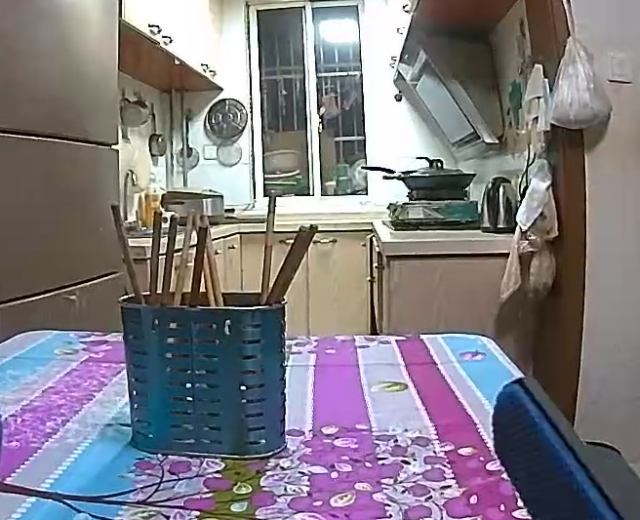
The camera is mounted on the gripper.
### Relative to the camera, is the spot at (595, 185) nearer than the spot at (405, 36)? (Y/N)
Y

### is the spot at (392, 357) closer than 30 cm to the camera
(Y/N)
N

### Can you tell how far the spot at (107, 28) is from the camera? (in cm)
146

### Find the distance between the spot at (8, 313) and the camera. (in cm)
109

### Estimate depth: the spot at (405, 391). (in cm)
69

